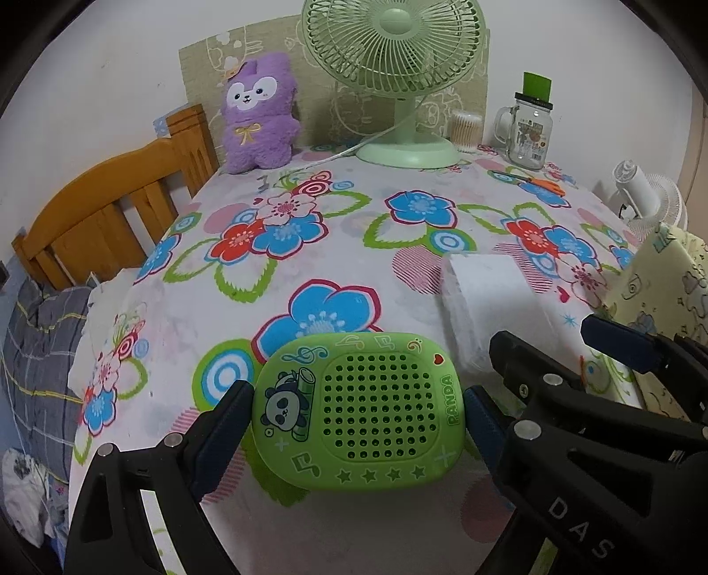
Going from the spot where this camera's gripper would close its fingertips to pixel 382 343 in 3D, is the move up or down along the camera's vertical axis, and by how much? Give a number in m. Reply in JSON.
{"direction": "up", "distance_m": 0.019}

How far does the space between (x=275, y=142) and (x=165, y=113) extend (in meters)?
0.291

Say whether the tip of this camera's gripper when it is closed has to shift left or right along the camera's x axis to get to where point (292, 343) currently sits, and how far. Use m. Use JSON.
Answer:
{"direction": "left", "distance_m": 0.030}

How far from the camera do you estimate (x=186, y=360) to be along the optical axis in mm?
159

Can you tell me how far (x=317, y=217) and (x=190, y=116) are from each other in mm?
370

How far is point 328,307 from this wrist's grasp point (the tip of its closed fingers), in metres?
0.066

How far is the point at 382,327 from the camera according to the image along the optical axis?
17.0cm

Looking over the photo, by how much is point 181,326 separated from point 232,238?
113 mm

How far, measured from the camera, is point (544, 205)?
0.918 feet

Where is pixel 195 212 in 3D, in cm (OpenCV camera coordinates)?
(-22.0, -13.2, 30.7)

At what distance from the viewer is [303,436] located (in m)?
0.098

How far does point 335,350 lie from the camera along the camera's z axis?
0.123 meters

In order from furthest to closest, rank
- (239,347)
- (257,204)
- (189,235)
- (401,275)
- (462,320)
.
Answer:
(257,204)
(189,235)
(401,275)
(239,347)
(462,320)

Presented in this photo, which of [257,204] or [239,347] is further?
[257,204]

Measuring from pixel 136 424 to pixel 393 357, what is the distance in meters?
0.173

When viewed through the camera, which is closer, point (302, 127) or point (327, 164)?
point (327, 164)

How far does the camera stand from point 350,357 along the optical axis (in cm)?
12.1

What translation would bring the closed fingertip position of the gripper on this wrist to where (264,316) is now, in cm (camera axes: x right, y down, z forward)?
(-6.4, -2.9, 5.0)

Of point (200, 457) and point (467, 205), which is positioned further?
point (467, 205)

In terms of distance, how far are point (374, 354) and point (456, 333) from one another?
0.186 feet

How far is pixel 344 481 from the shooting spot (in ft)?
0.286

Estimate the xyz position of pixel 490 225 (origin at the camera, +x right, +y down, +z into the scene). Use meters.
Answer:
(0.133, -0.083, 0.240)

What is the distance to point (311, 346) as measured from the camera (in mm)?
124

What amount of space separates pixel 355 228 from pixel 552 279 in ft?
0.606

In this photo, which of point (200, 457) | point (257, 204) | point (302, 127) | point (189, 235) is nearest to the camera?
point (200, 457)

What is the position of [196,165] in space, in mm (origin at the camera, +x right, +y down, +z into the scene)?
(-312, -279, 406)

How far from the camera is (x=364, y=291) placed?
191mm
